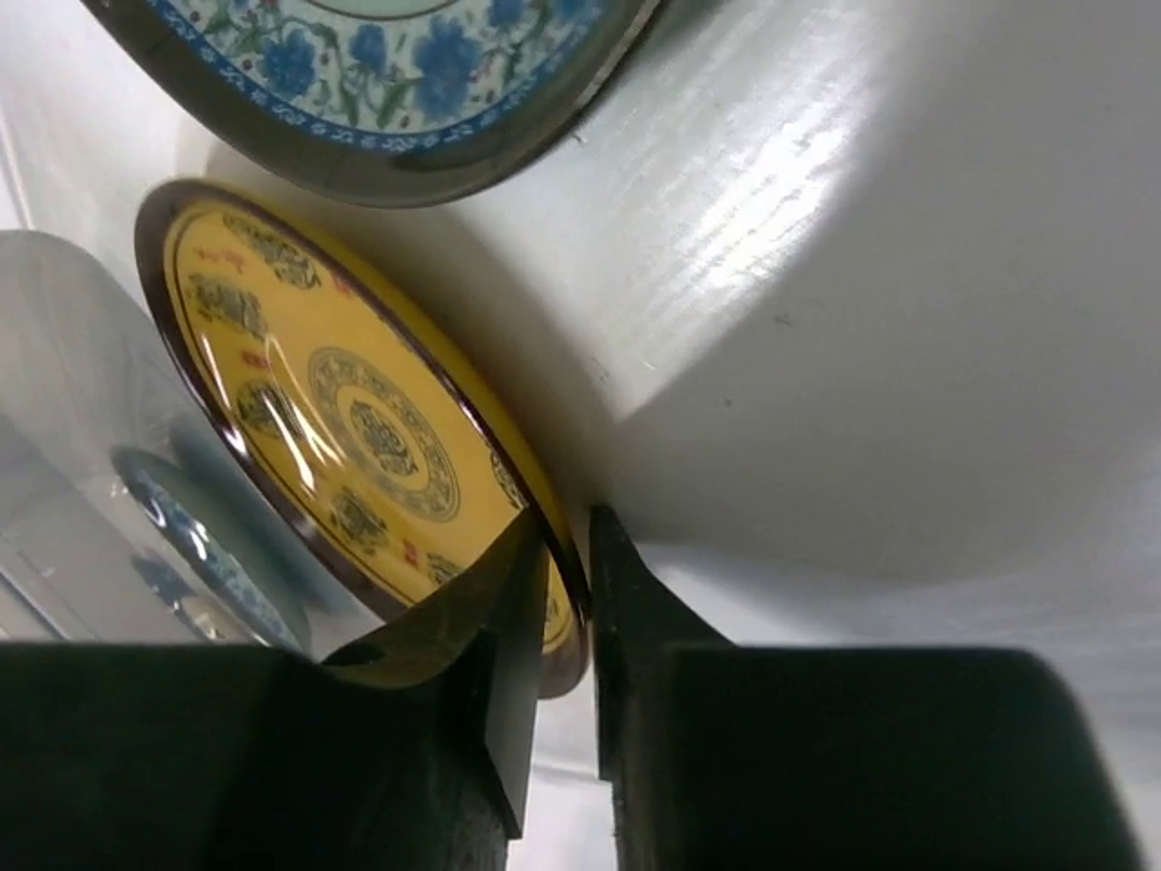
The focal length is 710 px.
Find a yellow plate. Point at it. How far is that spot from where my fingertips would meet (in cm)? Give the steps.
Where the fingertips would meet: pixel (568, 522), depth ≈ 14.9 cm
Yellow plate: pixel (345, 403), depth ≈ 18.4 cm
Ahead = object depth - fingertip depth = 18.4 - 14.9 = 3.5 cm
Right of the fingertips ≈ -5.9 cm
Down from the fingertips ≈ -2.6 cm
Distance = √(ahead² + right² + down²) = √(3.5² + (-5.9)² + (-2.6)²) = 7.3 cm
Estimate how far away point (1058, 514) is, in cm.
8.3
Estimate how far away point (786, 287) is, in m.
0.088
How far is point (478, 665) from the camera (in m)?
0.071
